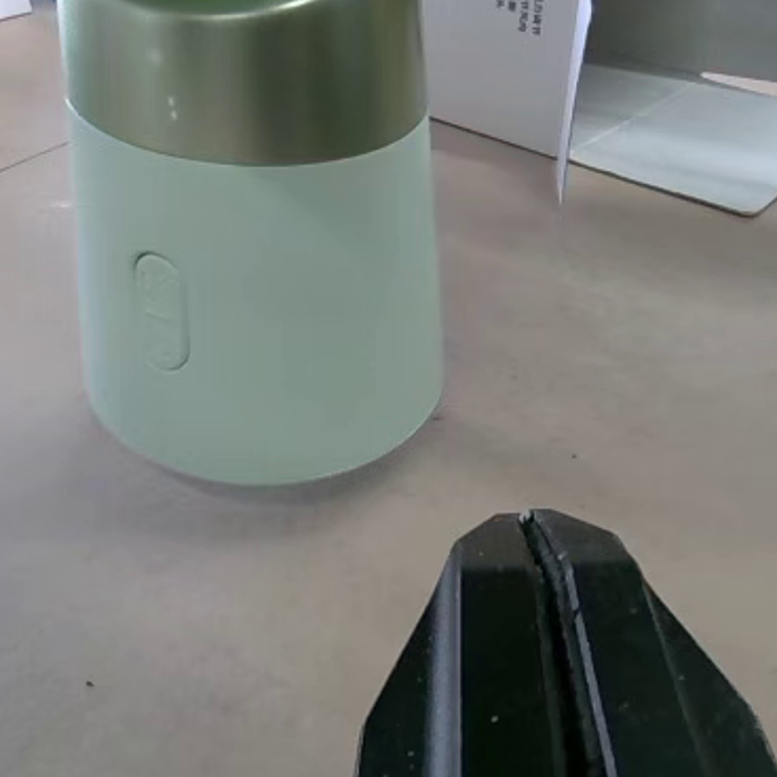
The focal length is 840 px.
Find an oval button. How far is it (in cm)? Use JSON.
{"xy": [161, 317], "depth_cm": 15.8}
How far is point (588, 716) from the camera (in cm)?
6.2
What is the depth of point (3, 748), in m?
0.137
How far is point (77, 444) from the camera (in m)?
0.197
